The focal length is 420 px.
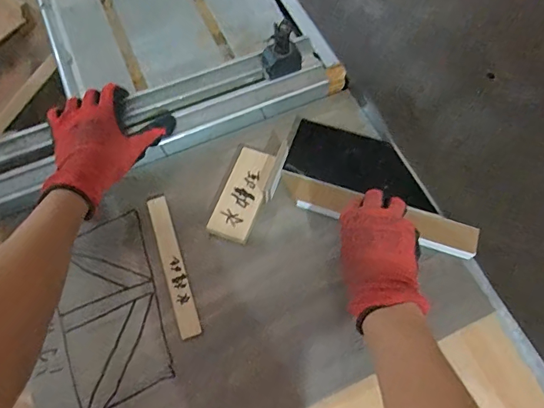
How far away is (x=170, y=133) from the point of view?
0.550 meters

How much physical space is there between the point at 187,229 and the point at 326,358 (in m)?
0.224

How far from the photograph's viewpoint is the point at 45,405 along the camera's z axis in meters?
0.444

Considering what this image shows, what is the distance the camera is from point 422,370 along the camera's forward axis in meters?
0.328

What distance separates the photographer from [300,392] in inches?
17.72

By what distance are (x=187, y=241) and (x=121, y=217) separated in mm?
94

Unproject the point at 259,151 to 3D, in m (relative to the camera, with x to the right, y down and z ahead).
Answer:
(-0.016, -0.069, 0.555)

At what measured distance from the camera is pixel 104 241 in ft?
1.700

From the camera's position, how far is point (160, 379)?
45.6 cm

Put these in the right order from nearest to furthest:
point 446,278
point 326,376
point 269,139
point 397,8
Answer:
point 326,376
point 446,278
point 269,139
point 397,8

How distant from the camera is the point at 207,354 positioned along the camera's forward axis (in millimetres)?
466

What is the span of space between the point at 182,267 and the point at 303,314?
0.154 meters

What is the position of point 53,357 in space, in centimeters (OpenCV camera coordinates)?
(-24.4, 17.1, 46.5)

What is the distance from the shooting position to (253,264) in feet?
1.635

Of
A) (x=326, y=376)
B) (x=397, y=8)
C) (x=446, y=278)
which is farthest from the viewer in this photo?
(x=397, y=8)

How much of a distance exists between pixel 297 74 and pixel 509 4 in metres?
0.363

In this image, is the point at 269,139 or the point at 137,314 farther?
the point at 269,139

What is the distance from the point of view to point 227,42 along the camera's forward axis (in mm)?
699

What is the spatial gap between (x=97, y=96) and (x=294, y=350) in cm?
39.4

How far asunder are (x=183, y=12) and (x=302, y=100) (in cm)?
29.4

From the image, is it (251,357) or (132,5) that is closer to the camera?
(251,357)

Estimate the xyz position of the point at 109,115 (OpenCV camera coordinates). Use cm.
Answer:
(-19.8, -10.7, 50.7)

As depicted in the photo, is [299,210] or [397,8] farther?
[397,8]
